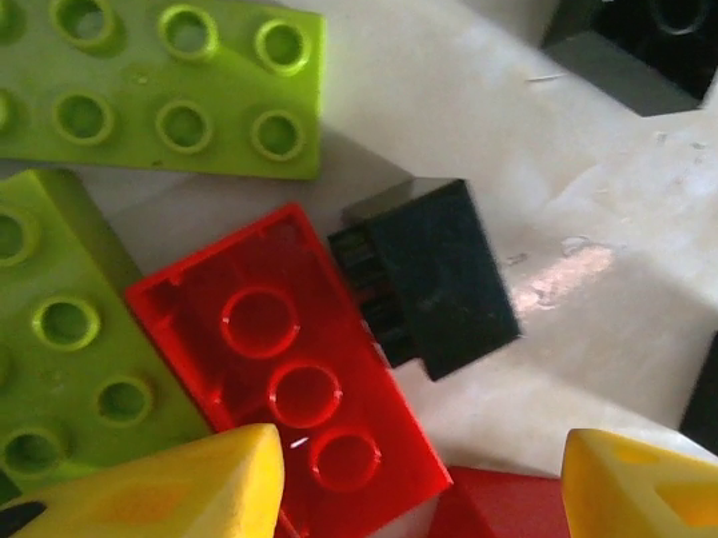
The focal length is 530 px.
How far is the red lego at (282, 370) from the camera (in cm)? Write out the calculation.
Real size ≈ 6.3 cm
Endpoints: (210, 248), (377, 529)
Apparent size = sqrt((377 - 210)^2 + (529 - 248)^2) = 327 px
Depth = focal length * real size / apparent size = 530 * 6.3 / 327 = 10.2 cm
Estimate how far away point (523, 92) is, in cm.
12.1
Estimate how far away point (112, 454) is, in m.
0.092
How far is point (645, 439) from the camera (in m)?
0.147
